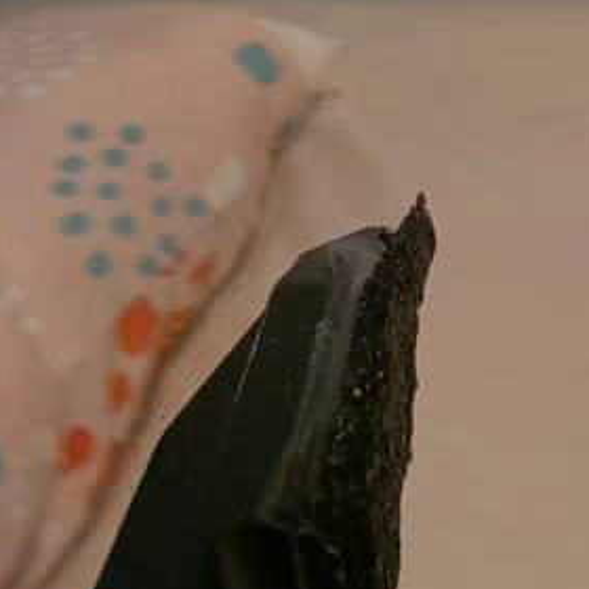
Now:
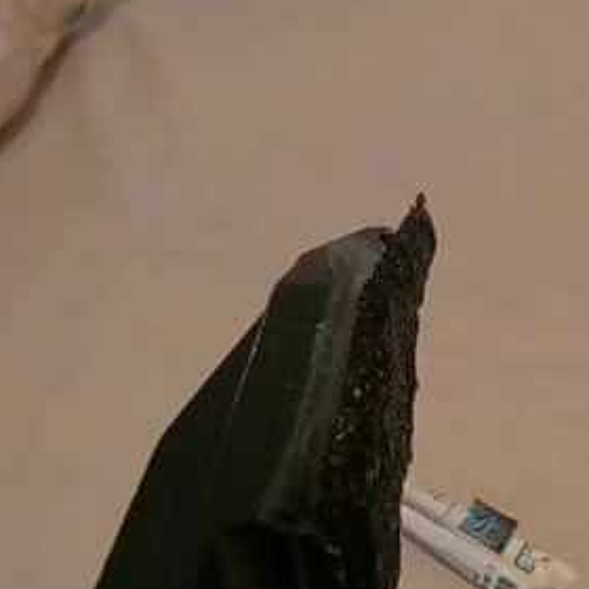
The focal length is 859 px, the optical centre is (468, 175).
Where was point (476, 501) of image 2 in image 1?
out of view
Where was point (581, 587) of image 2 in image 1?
out of view
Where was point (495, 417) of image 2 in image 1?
out of view
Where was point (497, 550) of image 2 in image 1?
out of view
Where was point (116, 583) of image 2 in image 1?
on the gripper
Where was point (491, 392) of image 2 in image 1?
out of view
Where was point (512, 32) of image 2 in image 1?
out of view
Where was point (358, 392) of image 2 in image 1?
on the gripper
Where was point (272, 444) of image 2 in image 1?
on the gripper
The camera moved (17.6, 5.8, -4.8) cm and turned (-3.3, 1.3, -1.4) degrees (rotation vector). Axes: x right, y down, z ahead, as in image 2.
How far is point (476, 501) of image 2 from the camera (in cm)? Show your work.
Match in image 1: out of view, so can't triangulate
Depth ≈ 42.1 cm
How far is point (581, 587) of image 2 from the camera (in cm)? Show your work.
Match in image 1: out of view, so can't triangulate
Depth ≈ 39.9 cm
